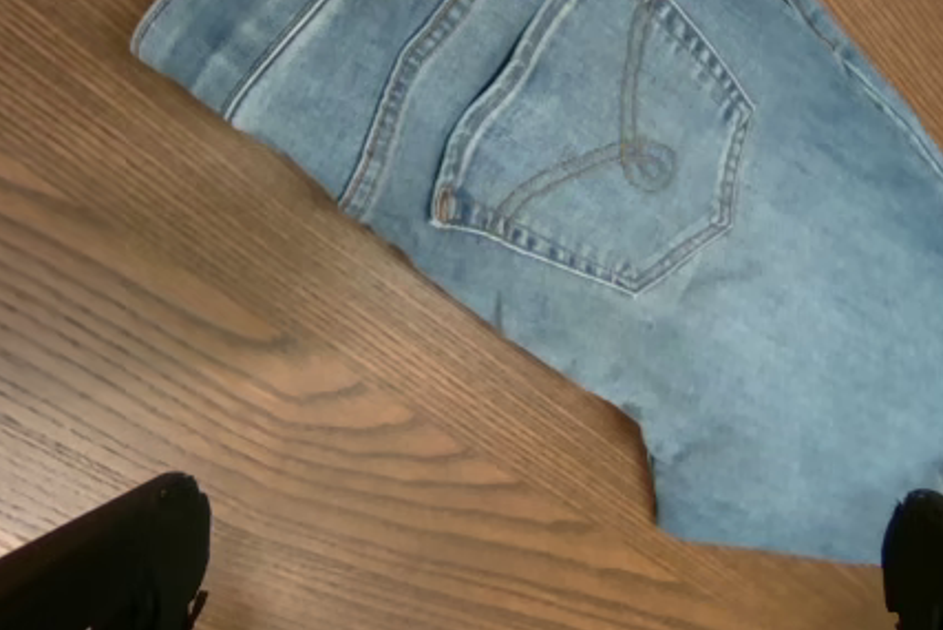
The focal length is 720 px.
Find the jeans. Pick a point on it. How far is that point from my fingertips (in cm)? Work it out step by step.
Where the fingertips would meet: at (546, 517), depth ≈ 9.5 cm
Jeans: at (729, 303), depth ≈ 37.1 cm
Forward = object depth - fingertip depth = 37.1 - 9.5 = 27.6 cm
Right of the fingertips ≈ 9.2 cm
Down from the fingertips ≈ -1.3 cm
Straight-line distance = √(forward² + right² + down²) = √(27.6² + 9.2² + (-1.3)²) = 29.1 cm
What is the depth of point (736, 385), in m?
0.381
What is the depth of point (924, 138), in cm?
40.4
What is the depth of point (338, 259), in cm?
30.3
